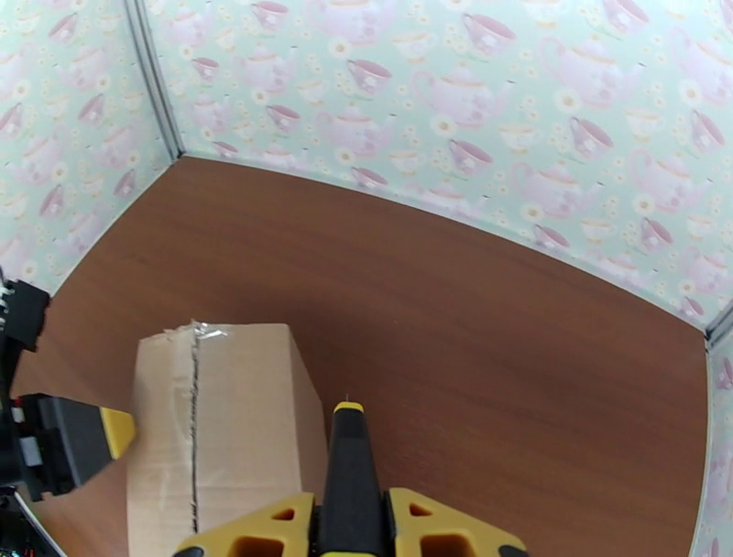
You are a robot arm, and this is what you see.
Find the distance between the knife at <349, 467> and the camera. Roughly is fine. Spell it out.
Three inches.
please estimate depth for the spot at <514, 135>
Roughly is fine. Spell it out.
Eighteen inches.
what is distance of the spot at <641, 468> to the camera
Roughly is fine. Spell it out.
Thirteen inches.
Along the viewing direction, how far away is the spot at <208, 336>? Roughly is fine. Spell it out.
Eleven inches.
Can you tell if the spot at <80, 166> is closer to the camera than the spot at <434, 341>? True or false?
False.
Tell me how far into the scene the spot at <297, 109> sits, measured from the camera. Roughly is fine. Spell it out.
Twenty-three inches.
